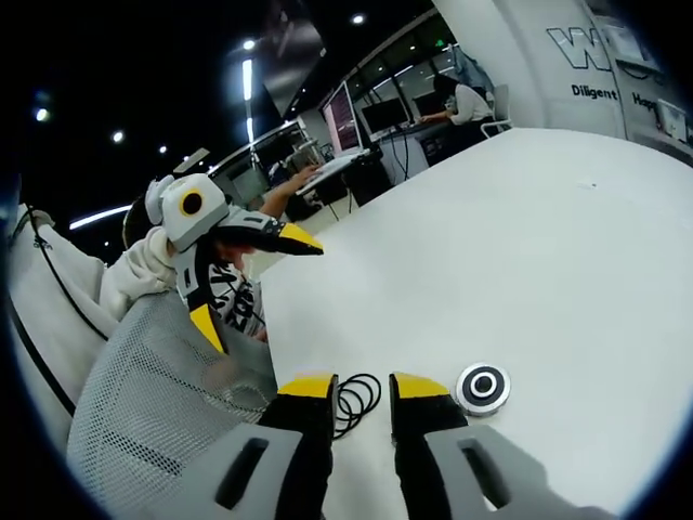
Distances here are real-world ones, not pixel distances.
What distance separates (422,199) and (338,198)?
3159 millimetres

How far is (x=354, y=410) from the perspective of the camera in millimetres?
174

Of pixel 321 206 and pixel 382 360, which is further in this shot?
pixel 321 206

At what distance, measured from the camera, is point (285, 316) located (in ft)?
1.11

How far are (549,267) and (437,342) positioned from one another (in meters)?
0.15

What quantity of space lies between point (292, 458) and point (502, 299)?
0.723 feet

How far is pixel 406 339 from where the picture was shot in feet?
0.70

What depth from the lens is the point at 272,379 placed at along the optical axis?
0.871 ft

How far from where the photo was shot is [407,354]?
19.9 centimetres

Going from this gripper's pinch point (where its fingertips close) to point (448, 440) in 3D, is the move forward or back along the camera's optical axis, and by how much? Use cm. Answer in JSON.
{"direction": "back", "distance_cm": 7.7}

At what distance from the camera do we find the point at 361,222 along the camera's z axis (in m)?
0.51

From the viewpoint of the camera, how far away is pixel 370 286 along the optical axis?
30.7 cm

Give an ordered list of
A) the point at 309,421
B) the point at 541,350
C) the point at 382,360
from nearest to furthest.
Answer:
the point at 309,421 < the point at 541,350 < the point at 382,360

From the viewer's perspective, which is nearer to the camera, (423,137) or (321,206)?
(423,137)

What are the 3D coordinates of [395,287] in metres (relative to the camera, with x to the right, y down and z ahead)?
(0.049, 0.026, 0.284)

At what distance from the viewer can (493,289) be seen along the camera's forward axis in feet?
0.68

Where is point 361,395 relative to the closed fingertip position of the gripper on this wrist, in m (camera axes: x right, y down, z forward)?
(0.000, 0.055, 0.058)

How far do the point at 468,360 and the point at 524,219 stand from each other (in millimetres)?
233

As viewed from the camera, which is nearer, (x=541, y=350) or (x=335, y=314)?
(x=541, y=350)

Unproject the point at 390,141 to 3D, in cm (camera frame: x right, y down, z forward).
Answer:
(33.9, -125.9, 205.1)

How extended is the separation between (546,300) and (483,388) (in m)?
0.11

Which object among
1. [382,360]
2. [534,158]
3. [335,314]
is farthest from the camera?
[534,158]

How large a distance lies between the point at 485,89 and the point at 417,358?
2.50m

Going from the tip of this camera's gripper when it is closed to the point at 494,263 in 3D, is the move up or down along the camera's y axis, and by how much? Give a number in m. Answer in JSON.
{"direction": "up", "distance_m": 0.065}

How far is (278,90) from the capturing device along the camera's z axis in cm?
66.9

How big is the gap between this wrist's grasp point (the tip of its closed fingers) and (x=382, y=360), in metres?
0.09

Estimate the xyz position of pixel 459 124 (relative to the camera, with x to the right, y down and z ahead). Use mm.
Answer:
(932, -1290, 1635)
